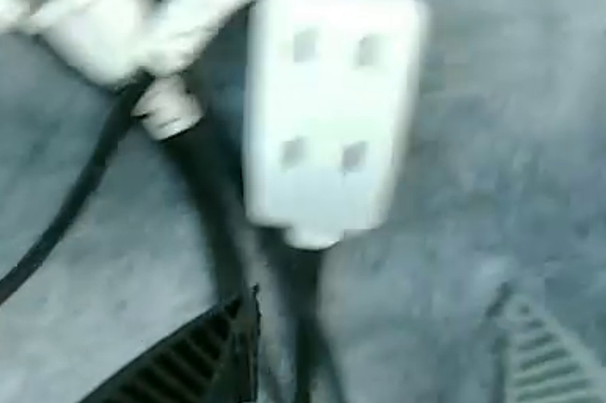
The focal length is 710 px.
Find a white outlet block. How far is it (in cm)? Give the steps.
Position in the image: (336, 43)
Edges: (246, 107), (409, 118)
Apparent span = sqrt((409 - 246)**2 + (118 - 107)**2) = 163 px
True span ~ 3.9 cm
Depth = focal length * true span / apparent span = 710 * 3.9 / 163 = 17.0 cm
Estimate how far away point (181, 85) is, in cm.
17.3
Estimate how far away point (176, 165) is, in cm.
17.9
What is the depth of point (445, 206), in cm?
17.3
